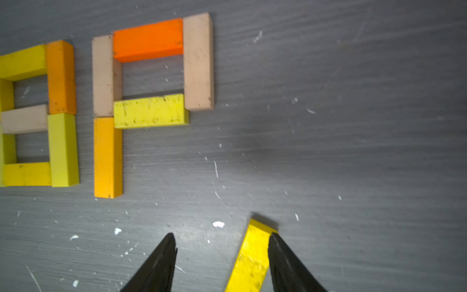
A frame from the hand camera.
Q: You're looking through the wrist camera. How would you move to aim straight at the yellow plank @ x=60, y=122? Report lengths in cm.
A: The move is 22.1 centimeters left and 1.9 centimeters up.
Q: Does aligning the hand with the red-orange block @ x=153, y=41 involve moving right? (Y/N)
A: N
Q: State the lateral offset of the yellow block @ x=161, y=111 with respect to the gripper tips. Report lengths in cm.
A: 7.3 centimeters left or so.
Q: How far ahead of the fingertips, along the approach axis, is the red-orange block @ x=153, y=41? Report lengths in cm.
A: About 15.1 centimeters, forward only.
Q: What's the approach-axis offset to the yellow block @ x=161, y=111 from the fingertips? Report lengths in cm.
A: Approx. 11.6 centimeters.
Q: In the camera on the hand, the yellow block @ x=161, y=111 is how much up or down from the gripper center line? Report lengths in cm.
A: Go 4.0 centimeters up.
